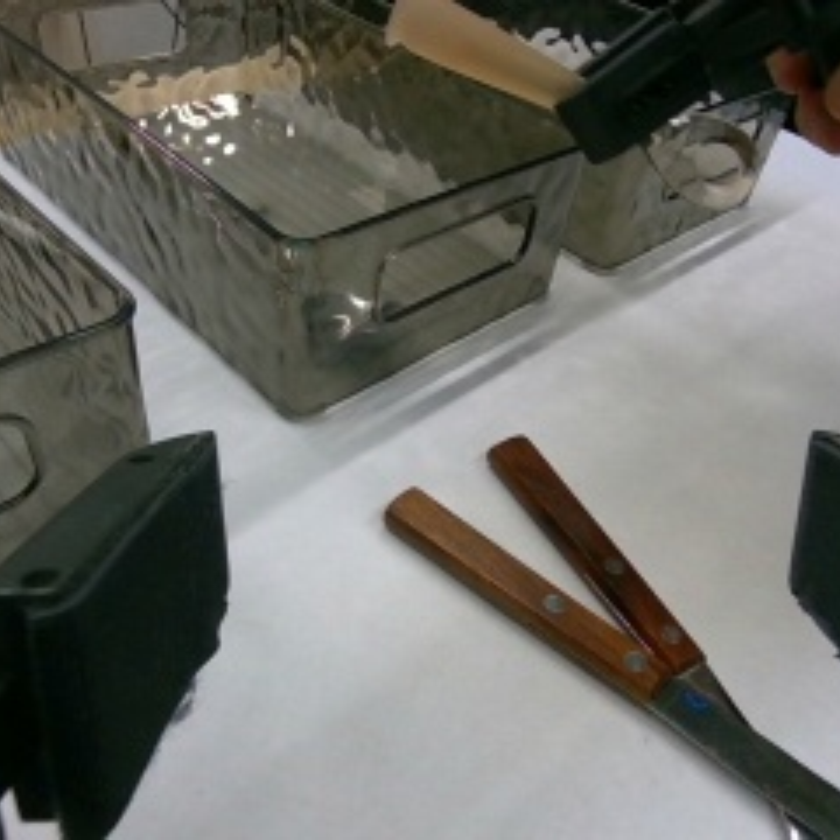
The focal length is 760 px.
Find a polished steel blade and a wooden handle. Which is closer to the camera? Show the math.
Polished steel blade: pixel (691, 705), depth: about 21.0 cm
Wooden handle: pixel (421, 523), depth: about 24.1 cm
Depths: 21.0 < 24.1
Closer to the camera: polished steel blade
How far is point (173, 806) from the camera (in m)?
0.182
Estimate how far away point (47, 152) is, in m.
0.338
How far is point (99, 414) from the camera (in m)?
0.204
